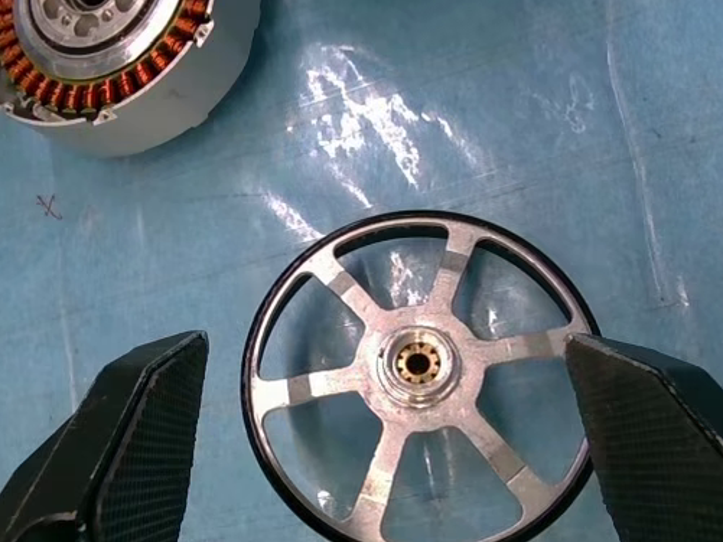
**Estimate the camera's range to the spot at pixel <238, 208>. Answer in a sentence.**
Looking through the camera, the spot at pixel <238, 208> is about 16.5 centimetres away.

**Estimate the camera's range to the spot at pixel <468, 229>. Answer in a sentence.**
Looking through the camera, the spot at pixel <468, 229> is about 13.4 centimetres away.

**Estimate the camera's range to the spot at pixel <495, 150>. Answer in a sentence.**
Looking through the camera, the spot at pixel <495, 150> is about 15.2 centimetres away.

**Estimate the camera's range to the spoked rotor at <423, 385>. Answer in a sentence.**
Looking through the camera, the spoked rotor at <423, 385> is about 12.2 centimetres away.

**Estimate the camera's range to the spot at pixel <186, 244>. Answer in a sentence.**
Looking through the camera, the spot at pixel <186, 244> is about 16.6 centimetres away.

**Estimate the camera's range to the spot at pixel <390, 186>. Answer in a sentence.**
Looking through the camera, the spot at pixel <390, 186> is about 15.7 centimetres away.

